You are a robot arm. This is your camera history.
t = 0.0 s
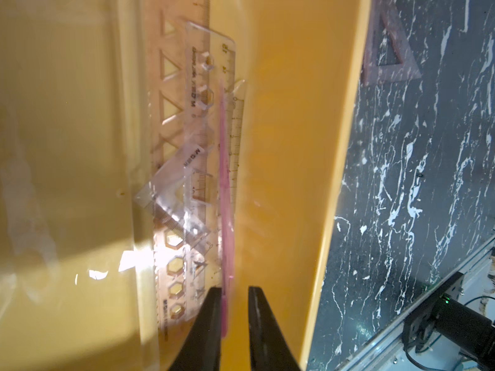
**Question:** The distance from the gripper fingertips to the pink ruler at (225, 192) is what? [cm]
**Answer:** 5.6

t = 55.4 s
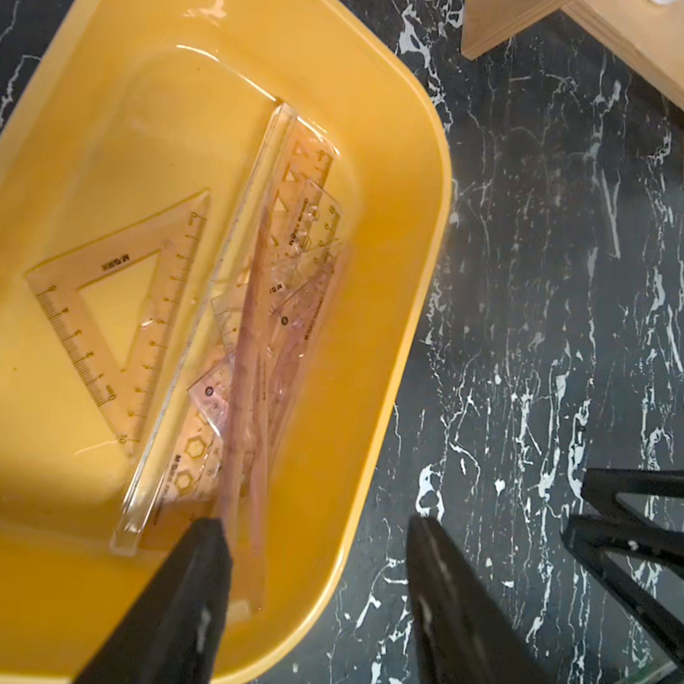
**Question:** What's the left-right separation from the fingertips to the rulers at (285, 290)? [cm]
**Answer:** 1.8 left

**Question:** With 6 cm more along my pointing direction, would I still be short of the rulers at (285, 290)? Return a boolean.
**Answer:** True

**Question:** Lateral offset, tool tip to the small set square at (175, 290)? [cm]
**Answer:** 6.7 left

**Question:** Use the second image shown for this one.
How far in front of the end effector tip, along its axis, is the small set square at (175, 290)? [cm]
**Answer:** 12.0

